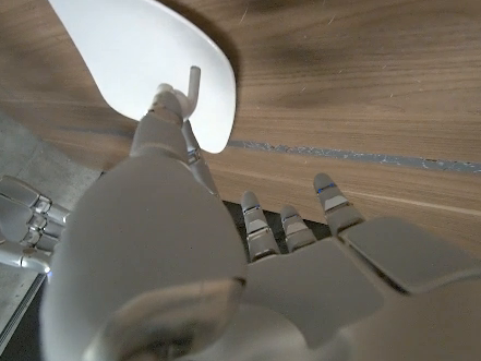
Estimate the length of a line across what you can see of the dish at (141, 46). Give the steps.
True span ≈ 21.3 cm
Edge pixels: (58, 17), (234, 105)
Span in pixels = √((234 − 58)² + (105 − 17)²) = 197 px
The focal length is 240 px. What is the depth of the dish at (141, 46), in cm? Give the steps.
Depth = focal length × true span / span in pixels = 240 × 21.3 / 197 = 25.9 cm
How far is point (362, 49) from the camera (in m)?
0.200
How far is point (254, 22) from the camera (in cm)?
21.4
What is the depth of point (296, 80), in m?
0.250
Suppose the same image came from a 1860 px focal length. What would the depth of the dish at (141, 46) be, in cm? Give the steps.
Depth = focal length × true span / span in pixels = 1860 × 21.3 / 197 = 201.1 cm
